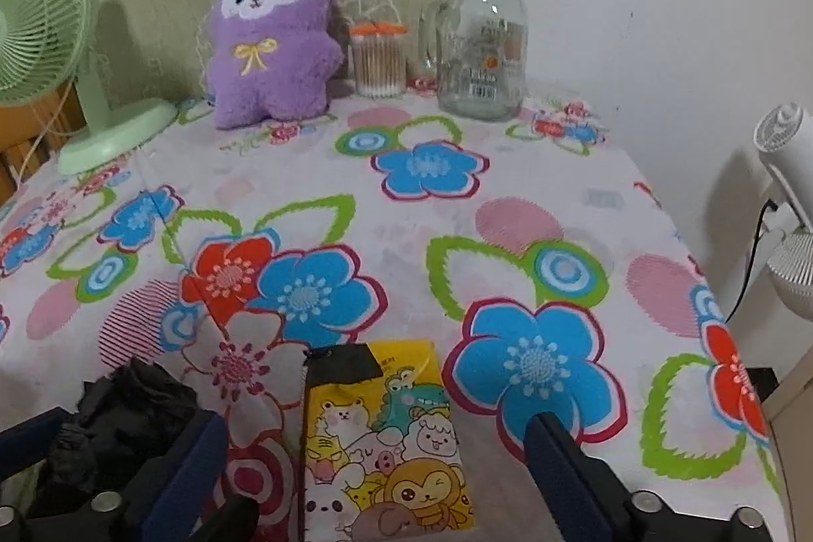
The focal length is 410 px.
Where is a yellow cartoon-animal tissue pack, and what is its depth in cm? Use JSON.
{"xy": [384, 490], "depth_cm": 11.0}
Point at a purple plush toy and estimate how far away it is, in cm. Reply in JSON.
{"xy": [276, 57], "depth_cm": 32.1}
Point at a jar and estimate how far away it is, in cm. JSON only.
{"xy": [472, 36], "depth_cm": 28.5}
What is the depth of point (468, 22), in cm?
27.7
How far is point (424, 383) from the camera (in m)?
0.135
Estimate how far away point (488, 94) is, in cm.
31.4
